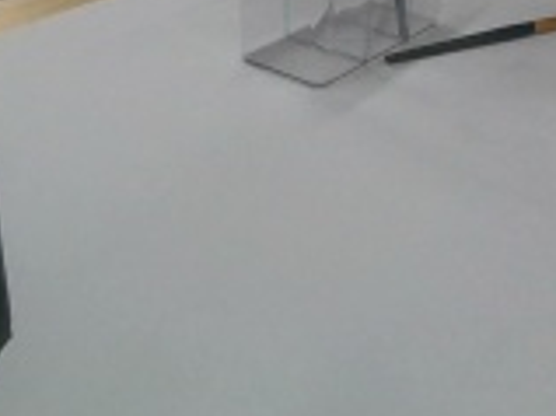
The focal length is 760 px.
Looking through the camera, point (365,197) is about 31.6 centimetres away.
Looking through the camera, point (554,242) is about 29.3 centimetres away.
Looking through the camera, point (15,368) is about 24.0 centimetres away.
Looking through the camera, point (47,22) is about 46.6 centimetres away.
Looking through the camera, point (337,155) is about 34.3 centimetres away.
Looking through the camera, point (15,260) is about 28.2 centimetres away.
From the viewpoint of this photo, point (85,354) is 24.5 centimetres away.
